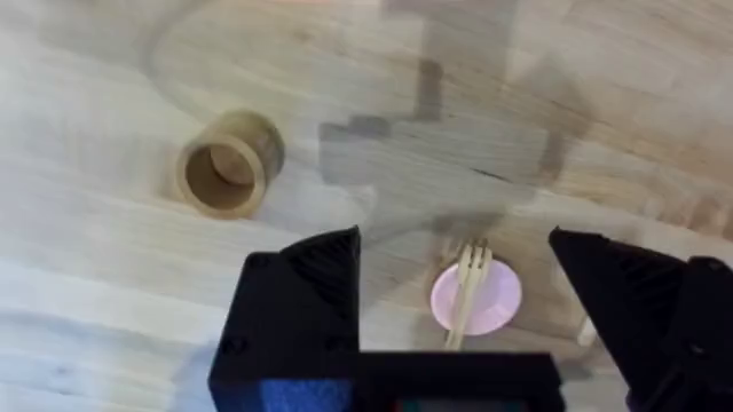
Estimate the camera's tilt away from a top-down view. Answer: 22 degrees
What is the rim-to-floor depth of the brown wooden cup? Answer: 5 cm
